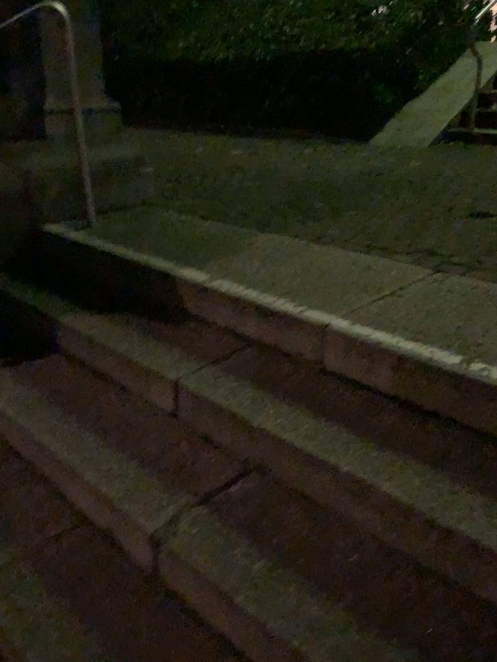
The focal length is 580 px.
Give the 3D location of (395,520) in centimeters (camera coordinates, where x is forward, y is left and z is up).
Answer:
(126, -32, -41)

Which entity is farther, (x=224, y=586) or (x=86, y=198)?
(x=86, y=198)

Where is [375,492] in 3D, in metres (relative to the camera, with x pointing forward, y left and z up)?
(1.28, -0.28, -0.35)

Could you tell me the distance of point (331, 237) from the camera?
8.22ft

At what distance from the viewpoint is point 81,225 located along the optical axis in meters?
2.78

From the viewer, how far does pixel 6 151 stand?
2.66m

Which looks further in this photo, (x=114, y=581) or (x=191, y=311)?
(x=191, y=311)

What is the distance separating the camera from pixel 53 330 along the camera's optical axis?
2.20 metres

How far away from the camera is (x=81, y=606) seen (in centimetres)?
135

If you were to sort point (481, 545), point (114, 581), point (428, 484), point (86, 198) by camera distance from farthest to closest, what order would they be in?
point (86, 198)
point (114, 581)
point (428, 484)
point (481, 545)

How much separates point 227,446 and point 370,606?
0.57m

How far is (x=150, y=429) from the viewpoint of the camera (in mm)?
1675

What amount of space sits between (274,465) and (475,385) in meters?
0.53

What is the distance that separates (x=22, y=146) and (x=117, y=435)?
166 centimetres

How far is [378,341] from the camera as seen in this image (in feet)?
5.20

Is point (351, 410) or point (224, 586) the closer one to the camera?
point (224, 586)

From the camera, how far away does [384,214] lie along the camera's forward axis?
284cm

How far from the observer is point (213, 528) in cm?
136

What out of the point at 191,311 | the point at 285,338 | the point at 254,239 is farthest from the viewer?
the point at 254,239

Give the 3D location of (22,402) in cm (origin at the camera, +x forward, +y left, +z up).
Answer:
(193, 74, -24)

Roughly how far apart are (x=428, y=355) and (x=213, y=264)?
969 millimetres

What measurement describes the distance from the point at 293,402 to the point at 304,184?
2.18m

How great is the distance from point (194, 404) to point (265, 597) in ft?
2.04
